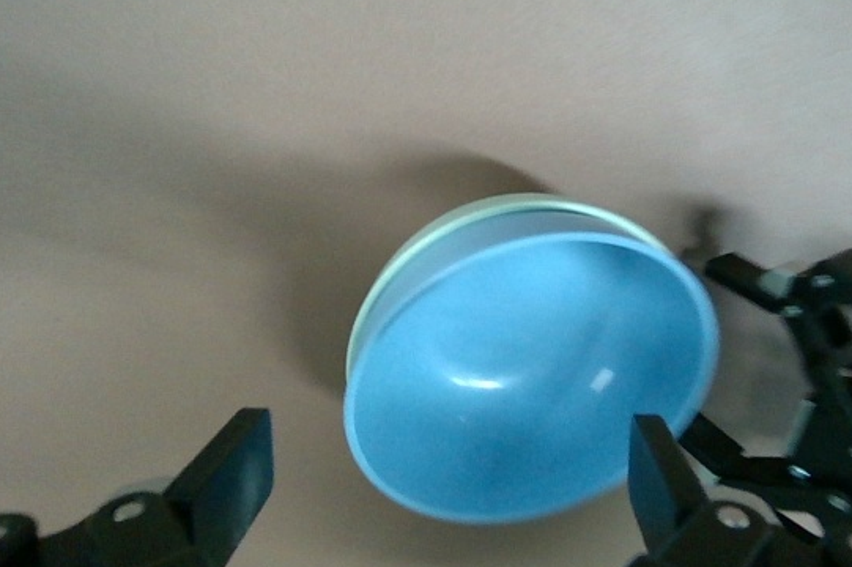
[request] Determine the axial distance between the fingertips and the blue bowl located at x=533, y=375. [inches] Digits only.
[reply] 4.3
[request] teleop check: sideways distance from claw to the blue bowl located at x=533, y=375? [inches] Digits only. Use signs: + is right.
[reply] 1.2
